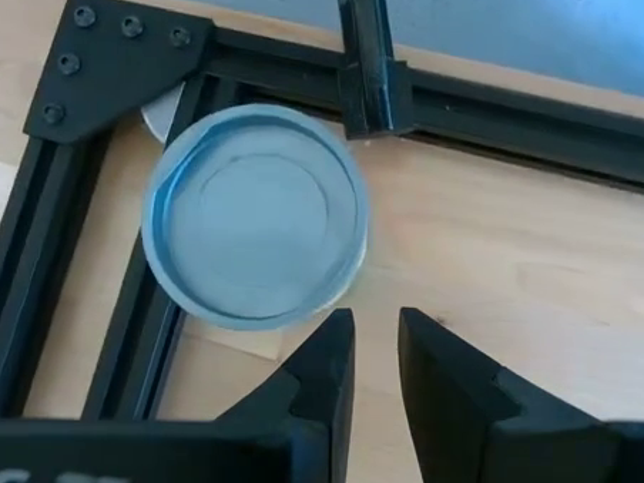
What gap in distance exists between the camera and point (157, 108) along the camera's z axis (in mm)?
182

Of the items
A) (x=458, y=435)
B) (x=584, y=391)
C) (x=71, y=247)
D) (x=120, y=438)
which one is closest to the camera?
(x=120, y=438)

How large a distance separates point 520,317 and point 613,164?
0.065m

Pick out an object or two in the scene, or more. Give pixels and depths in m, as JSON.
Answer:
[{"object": "grey-topped can", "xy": [257, 214], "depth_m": 0.132}]

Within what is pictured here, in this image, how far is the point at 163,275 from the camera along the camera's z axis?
12.7cm

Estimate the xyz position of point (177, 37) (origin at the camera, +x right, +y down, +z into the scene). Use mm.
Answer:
(-56, -78, 178)

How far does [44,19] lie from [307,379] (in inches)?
8.64

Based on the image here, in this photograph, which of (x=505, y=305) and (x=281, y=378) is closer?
(x=281, y=378)

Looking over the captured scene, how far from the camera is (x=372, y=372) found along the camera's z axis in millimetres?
176

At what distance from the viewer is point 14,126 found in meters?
0.201

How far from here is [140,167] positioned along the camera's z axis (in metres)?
0.194

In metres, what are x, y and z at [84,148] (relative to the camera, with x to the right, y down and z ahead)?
(-0.096, -0.038, 0.188)

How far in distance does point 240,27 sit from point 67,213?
103 millimetres

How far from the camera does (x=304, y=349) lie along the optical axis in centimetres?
8.0

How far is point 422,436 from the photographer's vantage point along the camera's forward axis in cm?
8.4

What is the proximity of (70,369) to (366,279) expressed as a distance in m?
0.124

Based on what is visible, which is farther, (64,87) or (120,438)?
(64,87)

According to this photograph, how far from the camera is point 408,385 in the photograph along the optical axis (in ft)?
0.304
